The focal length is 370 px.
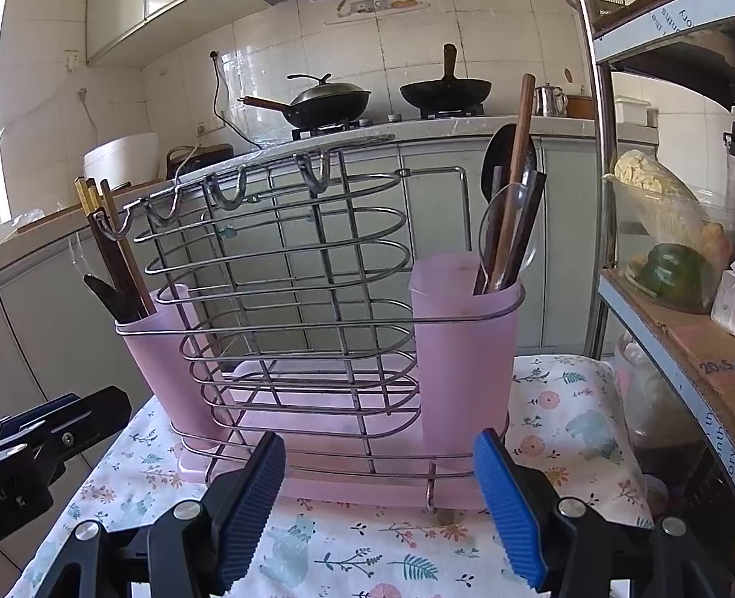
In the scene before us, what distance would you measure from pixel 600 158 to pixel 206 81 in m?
1.74

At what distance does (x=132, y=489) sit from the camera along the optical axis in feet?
0.91

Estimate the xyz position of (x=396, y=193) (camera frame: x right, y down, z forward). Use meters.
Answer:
(0.080, -0.300, 1.020)

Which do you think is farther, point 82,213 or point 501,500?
point 82,213

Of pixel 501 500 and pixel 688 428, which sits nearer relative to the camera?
pixel 501 500

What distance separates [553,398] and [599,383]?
5.4 cm

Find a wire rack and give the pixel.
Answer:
[288, 301]

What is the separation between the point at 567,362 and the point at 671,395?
0.32 metres

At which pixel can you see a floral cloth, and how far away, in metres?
[385,591], 0.178 metres

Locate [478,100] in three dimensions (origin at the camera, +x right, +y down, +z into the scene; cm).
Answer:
(35.7, -67.6, 108.2)

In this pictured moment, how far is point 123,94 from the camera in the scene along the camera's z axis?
4.551 feet

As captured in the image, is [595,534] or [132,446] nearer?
[595,534]

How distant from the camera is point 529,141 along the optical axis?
0.18 metres

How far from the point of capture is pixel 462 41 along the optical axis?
1.24 meters

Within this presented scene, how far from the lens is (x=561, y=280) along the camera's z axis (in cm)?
101.8

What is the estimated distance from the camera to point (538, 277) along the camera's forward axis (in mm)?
1032

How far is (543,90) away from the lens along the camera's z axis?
3.475 feet

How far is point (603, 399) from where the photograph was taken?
277 millimetres

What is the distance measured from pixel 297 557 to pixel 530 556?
0.21 meters
